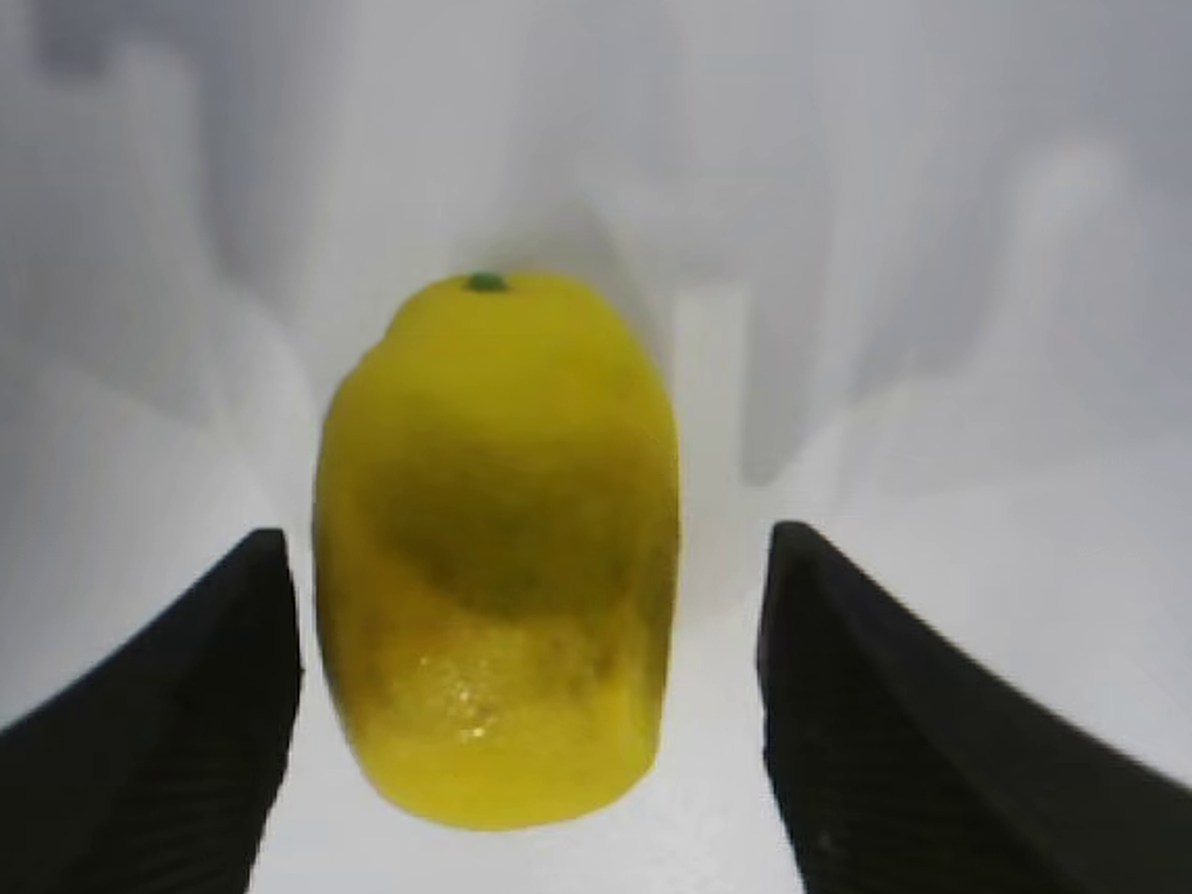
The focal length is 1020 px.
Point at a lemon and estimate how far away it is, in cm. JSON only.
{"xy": [496, 556], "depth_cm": 11.3}
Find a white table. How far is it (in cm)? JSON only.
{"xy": [899, 235], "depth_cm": 14.0}
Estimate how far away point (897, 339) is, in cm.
14.3
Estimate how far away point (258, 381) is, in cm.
15.6
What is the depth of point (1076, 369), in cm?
14.1
